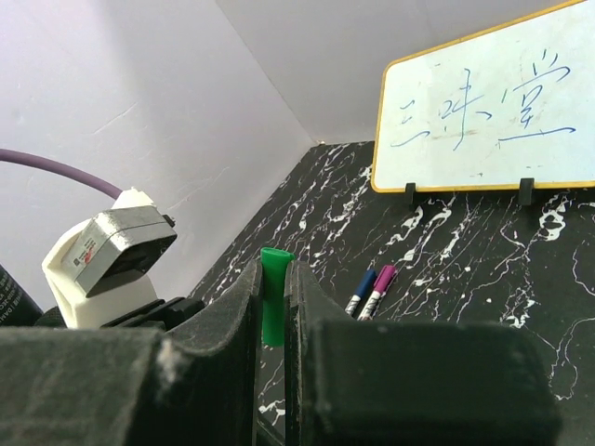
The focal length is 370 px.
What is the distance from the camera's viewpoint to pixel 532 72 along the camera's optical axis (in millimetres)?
422

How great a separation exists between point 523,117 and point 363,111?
351 mm

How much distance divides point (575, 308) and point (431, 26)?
41.9 centimetres

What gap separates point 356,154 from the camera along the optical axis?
74.0cm

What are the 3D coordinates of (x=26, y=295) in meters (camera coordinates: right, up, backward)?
(-0.156, -0.040, -0.207)

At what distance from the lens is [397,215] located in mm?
542

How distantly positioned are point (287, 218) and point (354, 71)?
0.30m

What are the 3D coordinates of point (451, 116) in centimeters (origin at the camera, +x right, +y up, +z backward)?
(20.6, 14.8, -48.9)

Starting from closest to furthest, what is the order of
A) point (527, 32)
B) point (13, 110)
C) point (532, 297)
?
point (532, 297) < point (527, 32) < point (13, 110)

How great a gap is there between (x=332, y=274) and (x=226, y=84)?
488mm

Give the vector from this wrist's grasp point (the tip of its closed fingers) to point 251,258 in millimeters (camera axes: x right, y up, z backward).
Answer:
(-81, -45, -547)

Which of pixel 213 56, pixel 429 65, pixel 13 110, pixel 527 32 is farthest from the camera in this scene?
pixel 213 56

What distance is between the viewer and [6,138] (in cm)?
56.9

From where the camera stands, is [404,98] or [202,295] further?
[202,295]

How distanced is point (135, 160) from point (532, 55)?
64.1 centimetres

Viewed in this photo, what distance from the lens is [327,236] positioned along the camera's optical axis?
60.4cm

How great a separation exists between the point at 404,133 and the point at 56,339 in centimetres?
55.8

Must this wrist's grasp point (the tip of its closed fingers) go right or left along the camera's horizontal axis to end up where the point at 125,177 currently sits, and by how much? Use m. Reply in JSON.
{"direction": "left", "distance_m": 0.313}

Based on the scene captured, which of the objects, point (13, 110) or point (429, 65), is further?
point (13, 110)

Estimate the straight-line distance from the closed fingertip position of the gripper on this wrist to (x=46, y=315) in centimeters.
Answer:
16.0

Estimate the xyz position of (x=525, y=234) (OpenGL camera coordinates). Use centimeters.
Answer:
(25.0, -0.9, -39.8)

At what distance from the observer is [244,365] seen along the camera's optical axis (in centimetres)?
7.9

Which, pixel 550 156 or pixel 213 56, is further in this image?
pixel 213 56

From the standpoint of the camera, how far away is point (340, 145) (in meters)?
0.81

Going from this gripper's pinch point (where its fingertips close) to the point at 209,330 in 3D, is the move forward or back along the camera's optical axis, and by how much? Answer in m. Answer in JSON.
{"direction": "back", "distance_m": 0.073}

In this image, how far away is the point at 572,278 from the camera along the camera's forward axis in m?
0.34

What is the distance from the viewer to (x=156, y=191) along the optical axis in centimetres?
71.5
